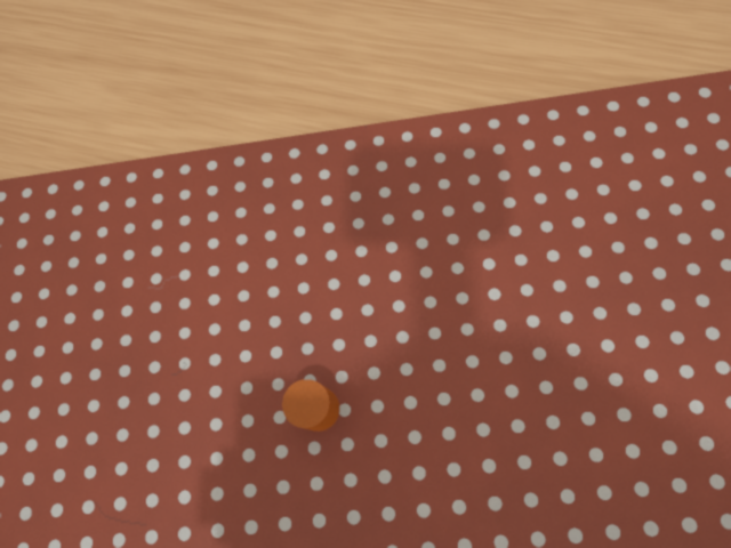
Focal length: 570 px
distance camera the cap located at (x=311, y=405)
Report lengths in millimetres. About 177 mm from the camera.
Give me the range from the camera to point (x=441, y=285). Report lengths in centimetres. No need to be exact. Close to 21 cm.
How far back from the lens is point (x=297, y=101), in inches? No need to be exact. Depth: 9 in.
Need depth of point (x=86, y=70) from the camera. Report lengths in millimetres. The camera is 257 mm from point (x=86, y=70).
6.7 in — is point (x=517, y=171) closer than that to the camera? no
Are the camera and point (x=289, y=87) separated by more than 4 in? yes
